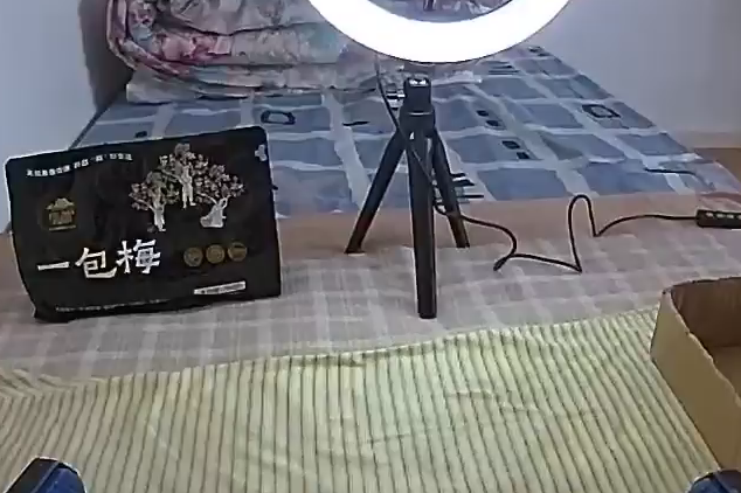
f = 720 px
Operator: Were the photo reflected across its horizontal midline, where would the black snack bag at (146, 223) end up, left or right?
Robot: left
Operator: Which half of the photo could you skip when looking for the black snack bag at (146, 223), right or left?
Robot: right
